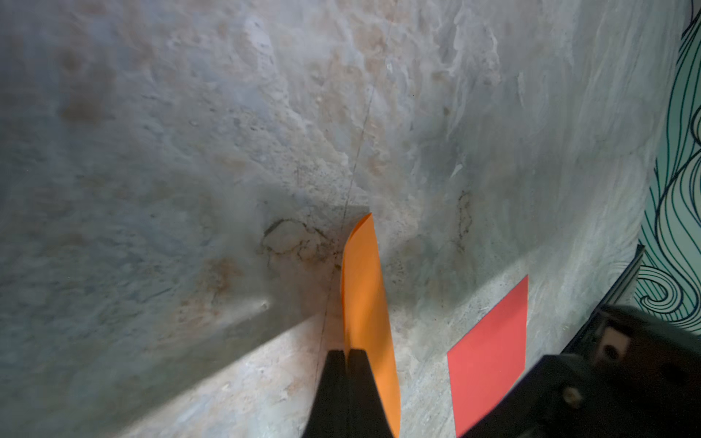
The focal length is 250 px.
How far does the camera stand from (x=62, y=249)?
0.225 ft

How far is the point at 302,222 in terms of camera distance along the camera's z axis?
10.5 cm

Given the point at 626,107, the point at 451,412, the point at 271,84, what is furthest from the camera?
the point at 626,107

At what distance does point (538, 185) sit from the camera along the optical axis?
8.33 inches

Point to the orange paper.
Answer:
[364,288]

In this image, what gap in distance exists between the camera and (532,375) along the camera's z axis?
0.373 feet

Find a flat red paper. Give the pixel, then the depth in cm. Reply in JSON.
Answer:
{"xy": [489, 356], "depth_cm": 22.1}

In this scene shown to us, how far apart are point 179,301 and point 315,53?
0.326 feet

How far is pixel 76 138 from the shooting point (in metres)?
0.067

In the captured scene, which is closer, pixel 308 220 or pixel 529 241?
pixel 308 220

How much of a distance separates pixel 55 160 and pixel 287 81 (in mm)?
71

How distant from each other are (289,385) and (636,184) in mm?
564

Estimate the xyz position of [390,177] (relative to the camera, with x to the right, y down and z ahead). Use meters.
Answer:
(0.023, -0.022, 0.125)

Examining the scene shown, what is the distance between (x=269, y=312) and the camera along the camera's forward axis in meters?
0.104

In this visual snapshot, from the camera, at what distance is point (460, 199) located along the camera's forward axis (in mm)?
158

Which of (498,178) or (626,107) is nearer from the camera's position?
(498,178)

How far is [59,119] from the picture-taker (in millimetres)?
65

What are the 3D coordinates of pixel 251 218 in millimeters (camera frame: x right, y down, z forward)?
(-36, -2, 93)

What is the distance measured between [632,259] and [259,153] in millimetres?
704
